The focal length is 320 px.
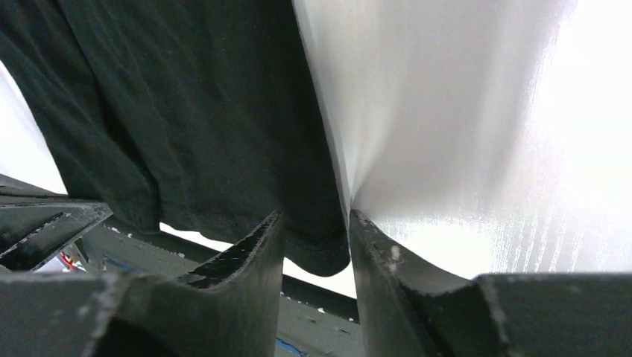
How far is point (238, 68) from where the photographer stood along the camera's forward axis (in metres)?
0.131

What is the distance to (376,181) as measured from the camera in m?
0.134

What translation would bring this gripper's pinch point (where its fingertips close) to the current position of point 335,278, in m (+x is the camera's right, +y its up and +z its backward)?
(0.010, -0.038, -0.031)

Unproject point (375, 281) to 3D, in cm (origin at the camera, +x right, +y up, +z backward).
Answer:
(1.5, -2.7, -8.4)

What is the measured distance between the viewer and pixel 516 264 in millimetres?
121

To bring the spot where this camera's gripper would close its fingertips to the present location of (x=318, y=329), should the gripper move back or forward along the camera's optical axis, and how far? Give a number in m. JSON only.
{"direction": "forward", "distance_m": 0.062}

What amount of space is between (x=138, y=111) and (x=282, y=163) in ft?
0.344

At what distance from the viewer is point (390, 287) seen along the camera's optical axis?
0.220 ft

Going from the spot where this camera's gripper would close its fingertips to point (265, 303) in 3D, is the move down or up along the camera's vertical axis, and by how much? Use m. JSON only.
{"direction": "down", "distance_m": 0.018}

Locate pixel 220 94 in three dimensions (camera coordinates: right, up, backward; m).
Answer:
(-0.044, 0.039, -0.144)

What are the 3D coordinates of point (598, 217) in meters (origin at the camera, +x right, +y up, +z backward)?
(0.087, -0.012, -0.099)

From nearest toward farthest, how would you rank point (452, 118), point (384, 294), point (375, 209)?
1. point (384, 294)
2. point (452, 118)
3. point (375, 209)

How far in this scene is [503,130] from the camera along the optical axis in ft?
0.329

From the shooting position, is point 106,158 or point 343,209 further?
point 106,158

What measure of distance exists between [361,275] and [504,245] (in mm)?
56

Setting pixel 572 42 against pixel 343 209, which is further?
pixel 343 209

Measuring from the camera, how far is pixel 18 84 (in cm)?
24.0

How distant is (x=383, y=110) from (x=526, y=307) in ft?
0.306

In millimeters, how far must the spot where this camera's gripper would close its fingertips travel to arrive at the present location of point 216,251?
120

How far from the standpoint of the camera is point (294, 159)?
0.462 feet

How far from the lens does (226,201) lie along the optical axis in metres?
0.181

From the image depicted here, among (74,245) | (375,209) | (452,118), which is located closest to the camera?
(452,118)

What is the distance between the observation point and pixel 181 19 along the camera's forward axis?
13.3 cm

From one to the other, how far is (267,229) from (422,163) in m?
0.062

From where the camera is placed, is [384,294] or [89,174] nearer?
[384,294]

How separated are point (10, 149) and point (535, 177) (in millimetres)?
494

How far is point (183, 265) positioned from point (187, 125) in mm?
150
